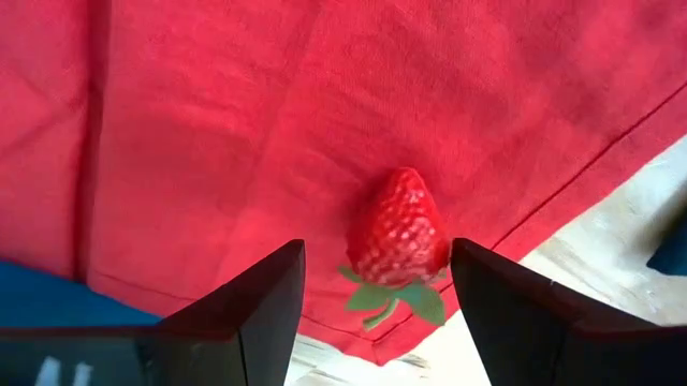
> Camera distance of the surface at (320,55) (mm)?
Depth: 85 mm.
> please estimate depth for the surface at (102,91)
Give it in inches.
That's 3.4 in.
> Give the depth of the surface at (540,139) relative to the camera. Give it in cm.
It's about 9.9 cm away.
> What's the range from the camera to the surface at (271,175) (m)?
0.108 m, roughly.
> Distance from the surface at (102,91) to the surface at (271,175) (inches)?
I'd say 1.9 in.
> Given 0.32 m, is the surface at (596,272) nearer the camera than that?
yep
